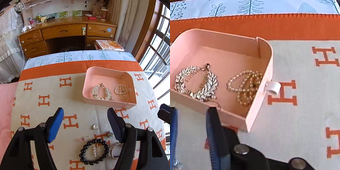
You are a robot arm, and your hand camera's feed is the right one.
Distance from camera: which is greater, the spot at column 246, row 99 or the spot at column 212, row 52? the spot at column 212, row 52
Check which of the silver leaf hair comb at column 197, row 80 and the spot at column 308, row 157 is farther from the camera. the silver leaf hair comb at column 197, row 80
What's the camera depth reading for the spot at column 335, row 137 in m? 0.254 m
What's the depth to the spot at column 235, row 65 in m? 0.331 m
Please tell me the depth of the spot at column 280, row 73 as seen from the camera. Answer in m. 0.318 m
